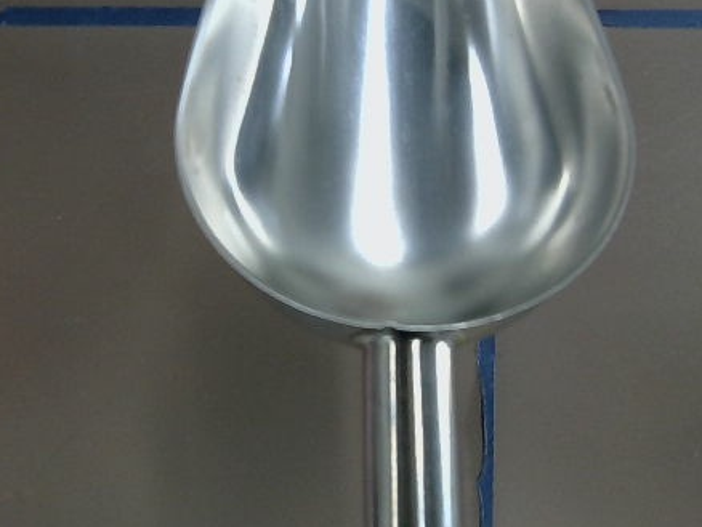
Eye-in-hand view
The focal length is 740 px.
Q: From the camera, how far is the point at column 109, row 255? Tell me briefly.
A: Somewhere near 39.7 cm.
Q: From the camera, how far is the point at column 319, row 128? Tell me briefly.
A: Somewhere near 15.2 cm.
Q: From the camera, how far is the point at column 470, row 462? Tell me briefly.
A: Somewhere near 41.9 cm.
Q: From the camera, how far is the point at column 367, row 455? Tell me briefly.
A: Somewhere near 11.1 cm.
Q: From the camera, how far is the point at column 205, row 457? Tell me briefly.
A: Somewhere near 41.0 cm.
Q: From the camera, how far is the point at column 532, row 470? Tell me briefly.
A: Somewhere near 41.9 cm.
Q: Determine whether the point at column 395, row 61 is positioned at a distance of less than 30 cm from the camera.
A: yes
